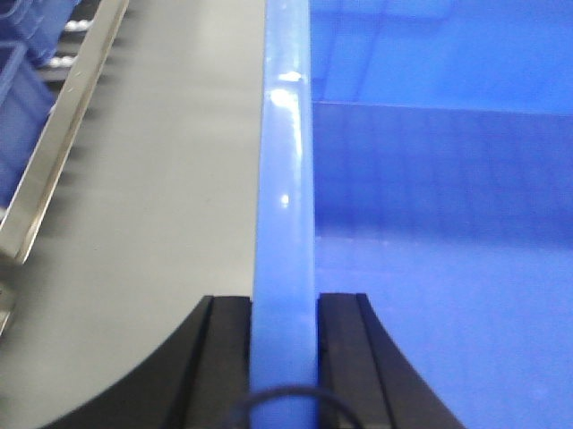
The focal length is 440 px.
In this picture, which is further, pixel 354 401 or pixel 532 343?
pixel 532 343

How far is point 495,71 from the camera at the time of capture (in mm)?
304

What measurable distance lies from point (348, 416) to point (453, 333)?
222mm

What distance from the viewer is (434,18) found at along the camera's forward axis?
267 millimetres

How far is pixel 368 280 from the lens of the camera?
26.8 centimetres

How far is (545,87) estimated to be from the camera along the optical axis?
12.53 inches

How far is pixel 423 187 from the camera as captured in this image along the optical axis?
0.978 ft

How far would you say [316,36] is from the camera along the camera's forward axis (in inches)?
10.57

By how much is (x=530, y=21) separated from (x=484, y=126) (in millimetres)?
88

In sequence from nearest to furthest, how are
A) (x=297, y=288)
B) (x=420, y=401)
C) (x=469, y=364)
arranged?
(x=420, y=401), (x=297, y=288), (x=469, y=364)

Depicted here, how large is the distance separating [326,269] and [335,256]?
0.011m

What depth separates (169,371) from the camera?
7.7 centimetres

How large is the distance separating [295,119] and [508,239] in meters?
0.235

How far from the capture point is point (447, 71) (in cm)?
30.8

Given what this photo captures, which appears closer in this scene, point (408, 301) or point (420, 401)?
point (420, 401)

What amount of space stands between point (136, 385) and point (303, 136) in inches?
2.47

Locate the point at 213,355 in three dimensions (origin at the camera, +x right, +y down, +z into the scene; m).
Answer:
(-0.012, 0.031, 0.087)

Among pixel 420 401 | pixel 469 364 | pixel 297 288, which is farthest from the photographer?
pixel 469 364

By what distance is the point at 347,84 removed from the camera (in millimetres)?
318

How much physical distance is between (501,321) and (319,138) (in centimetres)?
16.1

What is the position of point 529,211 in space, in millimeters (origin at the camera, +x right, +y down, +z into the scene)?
(175, 11, 309)

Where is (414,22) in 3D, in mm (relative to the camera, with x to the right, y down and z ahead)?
(84, -104, 270)
